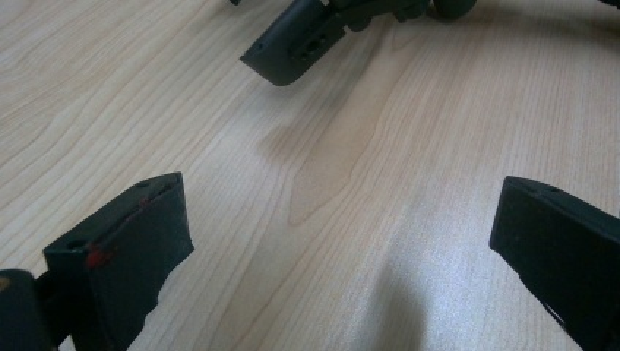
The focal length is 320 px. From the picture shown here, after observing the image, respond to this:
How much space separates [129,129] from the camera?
154mm

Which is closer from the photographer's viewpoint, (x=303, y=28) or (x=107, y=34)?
(x=303, y=28)

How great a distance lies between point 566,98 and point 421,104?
0.09 m

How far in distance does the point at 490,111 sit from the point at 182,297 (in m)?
0.17

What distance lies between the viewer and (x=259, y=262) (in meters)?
0.12

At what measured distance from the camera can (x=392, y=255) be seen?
0.416 ft

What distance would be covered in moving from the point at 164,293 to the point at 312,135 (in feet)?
0.30

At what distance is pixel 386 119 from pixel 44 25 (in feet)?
0.69

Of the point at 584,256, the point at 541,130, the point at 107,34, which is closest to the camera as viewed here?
the point at 584,256

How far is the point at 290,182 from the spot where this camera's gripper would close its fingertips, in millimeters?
35

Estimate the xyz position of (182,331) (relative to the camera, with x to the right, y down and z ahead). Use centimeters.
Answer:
(-4.4, 5.4, 11.0)

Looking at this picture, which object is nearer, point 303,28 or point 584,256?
point 584,256

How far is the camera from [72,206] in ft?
0.43

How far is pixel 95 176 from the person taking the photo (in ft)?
0.46

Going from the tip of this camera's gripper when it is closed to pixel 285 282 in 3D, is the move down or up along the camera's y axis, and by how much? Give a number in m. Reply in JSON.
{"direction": "down", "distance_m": 0.034}

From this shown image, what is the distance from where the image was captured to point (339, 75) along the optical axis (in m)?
0.18

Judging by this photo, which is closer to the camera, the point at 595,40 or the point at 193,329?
the point at 193,329

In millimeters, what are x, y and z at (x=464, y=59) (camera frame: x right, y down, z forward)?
(94, -70, 190)

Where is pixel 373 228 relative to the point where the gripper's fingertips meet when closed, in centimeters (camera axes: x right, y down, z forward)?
(1.6, 1.6, 2.0)

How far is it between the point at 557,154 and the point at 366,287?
0.12 metres

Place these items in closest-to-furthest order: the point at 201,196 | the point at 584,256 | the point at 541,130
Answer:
the point at 584,256 < the point at 201,196 < the point at 541,130

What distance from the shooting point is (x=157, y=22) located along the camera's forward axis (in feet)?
0.64

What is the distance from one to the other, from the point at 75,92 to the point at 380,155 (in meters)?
0.16

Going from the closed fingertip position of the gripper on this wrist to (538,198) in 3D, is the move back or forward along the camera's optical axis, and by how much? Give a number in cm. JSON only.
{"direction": "back", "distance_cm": 3.7}

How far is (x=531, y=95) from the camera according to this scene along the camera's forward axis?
0.18 meters

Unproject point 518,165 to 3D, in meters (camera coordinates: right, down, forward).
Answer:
(0.102, -0.004, 0.152)

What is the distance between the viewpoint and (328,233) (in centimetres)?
13.0
